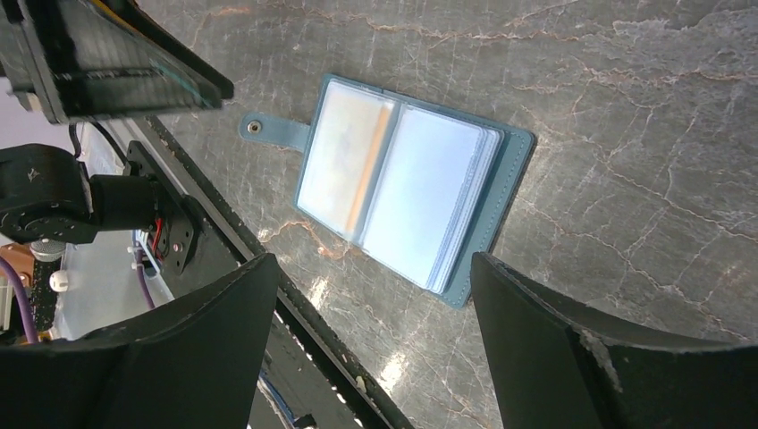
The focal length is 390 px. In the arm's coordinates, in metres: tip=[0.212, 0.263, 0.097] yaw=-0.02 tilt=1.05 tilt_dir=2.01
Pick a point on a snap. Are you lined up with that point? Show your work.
Snap: at (255, 127)
Where the gripper would land if lowered straight down: (459, 248)
Gap right in the image ≈ -0.151 m
Gap up in the image ≈ 0.083 m
Image right, in the arm's axes = (cos(yaw), sin(yaw)) = (cos(-0.02), sin(-0.02)) = (1.000, -0.020)
Image up, in the arm's axes = (-sin(yaw), cos(yaw)) = (0.020, 1.000)
Move = gap right × image right + gap up × image up = -0.151 × (1.000, -0.020) + 0.083 × (0.020, 1.000) = (-0.149, 0.086) m
New position = tip + move = (0.212, 0.263) + (-0.149, 0.086) = (0.063, 0.349) m
Length of the move = √((-0.149)² + 0.086²) = 0.172 m
Lined up (within 0.02 m)? 0.172 ≥ 0.02, so no
